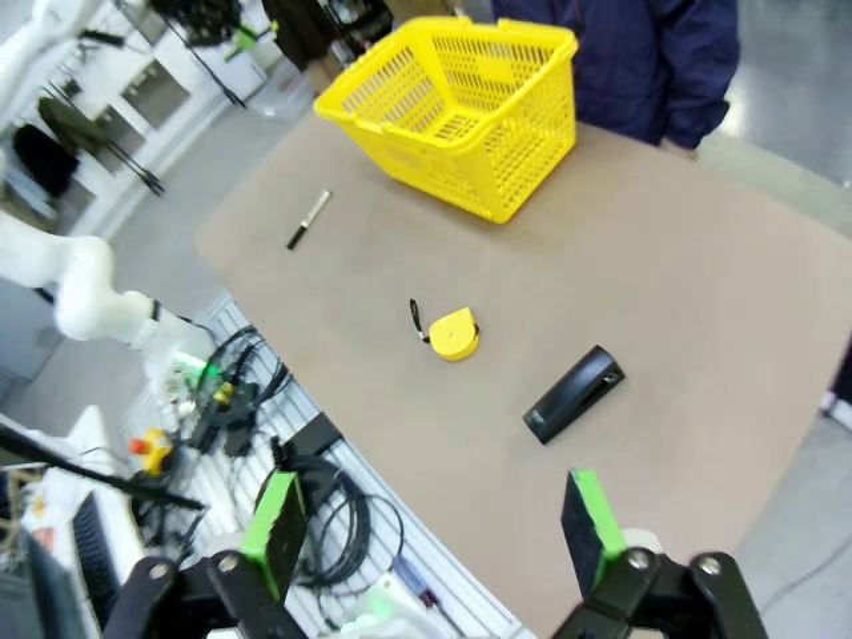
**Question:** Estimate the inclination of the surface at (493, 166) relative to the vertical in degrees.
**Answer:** 11 deg

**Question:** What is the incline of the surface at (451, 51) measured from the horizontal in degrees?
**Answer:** 82 deg

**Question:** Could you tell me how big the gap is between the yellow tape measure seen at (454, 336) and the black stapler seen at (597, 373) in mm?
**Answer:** 123 millimetres

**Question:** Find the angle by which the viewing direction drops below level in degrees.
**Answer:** 51 deg

